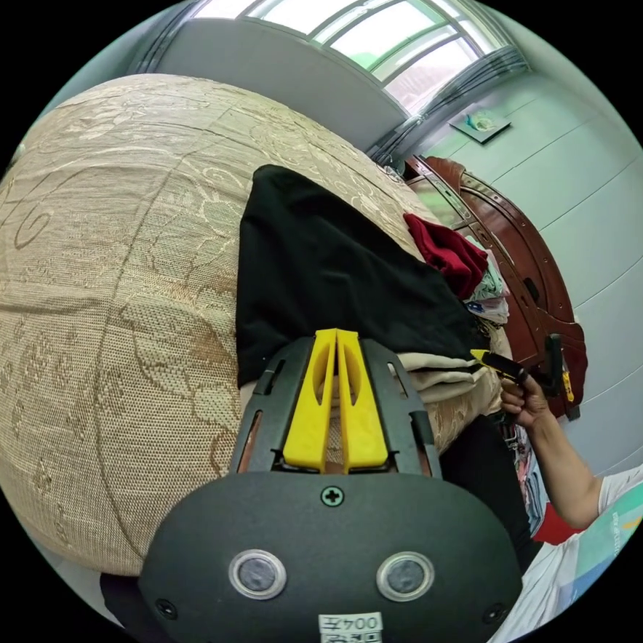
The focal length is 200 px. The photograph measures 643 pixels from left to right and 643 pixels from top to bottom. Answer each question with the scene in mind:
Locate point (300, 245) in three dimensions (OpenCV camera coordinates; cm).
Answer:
(-2.3, -8.1, 21.0)

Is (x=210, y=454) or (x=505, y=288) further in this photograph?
(x=505, y=288)

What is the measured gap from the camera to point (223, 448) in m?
0.098

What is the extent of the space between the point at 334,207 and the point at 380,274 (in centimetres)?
11.9

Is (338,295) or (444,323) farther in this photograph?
(444,323)

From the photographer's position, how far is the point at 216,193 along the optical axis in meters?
0.201

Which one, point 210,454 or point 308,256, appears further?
point 308,256

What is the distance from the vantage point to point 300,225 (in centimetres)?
22.6

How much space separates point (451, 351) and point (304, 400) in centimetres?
29.3

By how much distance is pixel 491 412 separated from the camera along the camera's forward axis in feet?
2.130

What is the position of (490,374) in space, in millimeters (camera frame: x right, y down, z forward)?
(597, 179, 556)

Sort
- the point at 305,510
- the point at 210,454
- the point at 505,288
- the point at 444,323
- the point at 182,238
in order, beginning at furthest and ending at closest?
the point at 505,288 → the point at 444,323 → the point at 182,238 → the point at 210,454 → the point at 305,510

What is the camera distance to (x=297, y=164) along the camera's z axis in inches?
15.42

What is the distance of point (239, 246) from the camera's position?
0.583 feet

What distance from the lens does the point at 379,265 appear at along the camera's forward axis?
0.296 m

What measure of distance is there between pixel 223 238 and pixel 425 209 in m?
1.605

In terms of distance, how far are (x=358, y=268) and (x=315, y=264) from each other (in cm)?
6.9

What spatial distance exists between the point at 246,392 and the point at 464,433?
1.668 ft

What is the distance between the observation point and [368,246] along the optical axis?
316mm

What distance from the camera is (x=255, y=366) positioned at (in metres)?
0.137

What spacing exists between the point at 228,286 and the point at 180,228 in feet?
0.257

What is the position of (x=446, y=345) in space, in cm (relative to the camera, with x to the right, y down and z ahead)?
(20.4, 3.6, 29.5)

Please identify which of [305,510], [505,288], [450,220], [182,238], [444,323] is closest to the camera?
[305,510]
